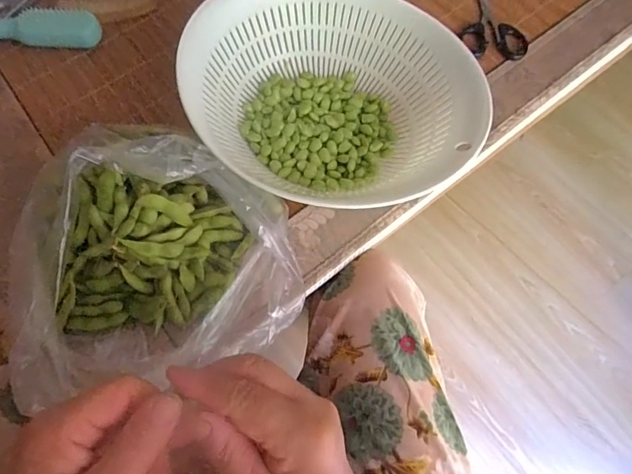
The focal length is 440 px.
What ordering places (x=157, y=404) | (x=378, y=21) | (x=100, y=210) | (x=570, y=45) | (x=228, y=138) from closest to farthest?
(x=157, y=404) < (x=100, y=210) < (x=228, y=138) < (x=378, y=21) < (x=570, y=45)

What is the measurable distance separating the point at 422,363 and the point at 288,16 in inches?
15.04

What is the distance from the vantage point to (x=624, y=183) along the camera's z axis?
106.3 cm

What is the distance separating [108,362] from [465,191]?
0.83 meters

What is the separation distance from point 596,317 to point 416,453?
758 millimetres

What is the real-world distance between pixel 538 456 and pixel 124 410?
0.86 meters

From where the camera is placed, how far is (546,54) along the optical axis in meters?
0.54

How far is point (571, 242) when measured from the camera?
99.5 centimetres

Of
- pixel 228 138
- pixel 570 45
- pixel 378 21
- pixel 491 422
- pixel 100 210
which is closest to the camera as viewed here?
pixel 100 210

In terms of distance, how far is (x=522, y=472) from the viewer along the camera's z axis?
84.2 cm

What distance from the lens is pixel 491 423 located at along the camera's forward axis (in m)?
0.87

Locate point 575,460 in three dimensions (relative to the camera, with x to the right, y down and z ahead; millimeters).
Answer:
(460, 399, 865)

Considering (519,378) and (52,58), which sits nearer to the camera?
(52,58)

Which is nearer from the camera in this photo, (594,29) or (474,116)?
(474,116)

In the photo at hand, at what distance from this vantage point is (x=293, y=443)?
0.728 ft

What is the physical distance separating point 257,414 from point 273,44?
39.5 centimetres

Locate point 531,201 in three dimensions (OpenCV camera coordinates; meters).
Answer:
(0.465, -0.079, 1.008)

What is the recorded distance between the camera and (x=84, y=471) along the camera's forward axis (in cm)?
21.0

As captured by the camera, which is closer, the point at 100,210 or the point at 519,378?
the point at 100,210

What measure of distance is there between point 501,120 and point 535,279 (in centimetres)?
57.0

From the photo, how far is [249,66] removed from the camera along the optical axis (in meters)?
0.47

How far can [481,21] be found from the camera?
1.819ft

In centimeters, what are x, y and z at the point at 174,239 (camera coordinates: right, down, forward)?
(-12.7, 0.2, 38.2)
